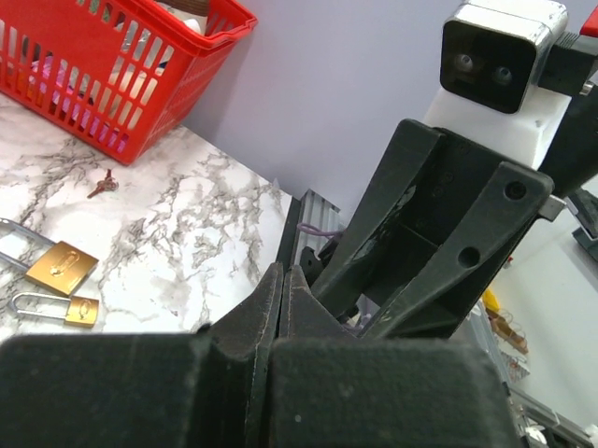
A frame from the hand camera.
Query: What's the camera depth reading for the spot at pixel x=414, y=227? Round it.
Result: 19 centimeters
Query: Estimate depth: the spot at pixel x=571, y=364. Round it.
Result: 210 centimeters
Query: What's the camera depth reading for the spot at pixel x=81, y=277? Round it.
Result: 38 centimeters
Query: What's the z-distance of the spot at pixel x=184, y=127 from the camera? Round it.
Result: 74 centimeters
Query: Find the distance between the spot at pixel x=106, y=59 and the camera. Round it.
Result: 45 centimeters
Query: Compute the depth of the spot at pixel x=549, y=77 in camera coordinates. Round it.
Result: 15 centimeters
